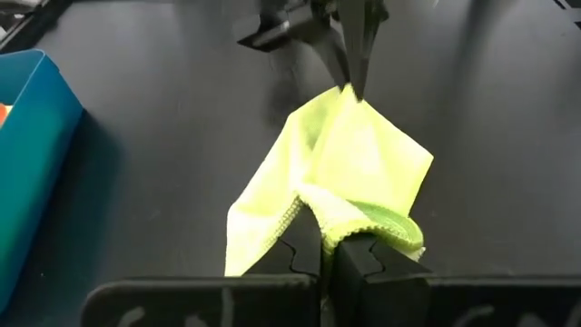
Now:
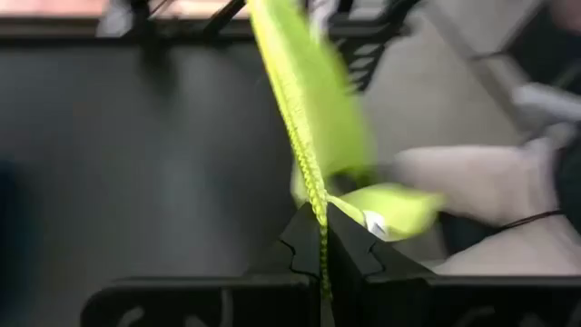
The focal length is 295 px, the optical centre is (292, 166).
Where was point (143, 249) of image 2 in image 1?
hidden
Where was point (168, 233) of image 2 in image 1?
hidden
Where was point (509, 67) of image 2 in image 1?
out of view
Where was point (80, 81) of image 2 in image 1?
[201, 35]
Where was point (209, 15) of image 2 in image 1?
out of view
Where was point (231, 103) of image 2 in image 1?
[410, 54]
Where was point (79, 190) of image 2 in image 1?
[175, 171]
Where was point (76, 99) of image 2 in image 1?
[194, 54]
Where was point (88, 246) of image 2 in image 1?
[170, 266]
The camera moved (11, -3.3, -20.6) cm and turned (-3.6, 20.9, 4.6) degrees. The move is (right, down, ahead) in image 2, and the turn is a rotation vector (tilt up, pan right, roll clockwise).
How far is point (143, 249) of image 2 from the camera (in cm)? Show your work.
Match in image 1: hidden, so can't triangulate
Depth by eye ~ 39.4 cm
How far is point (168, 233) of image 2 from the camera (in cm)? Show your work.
Match in image 1: hidden, so can't triangulate
Depth by eye ~ 41.0 cm
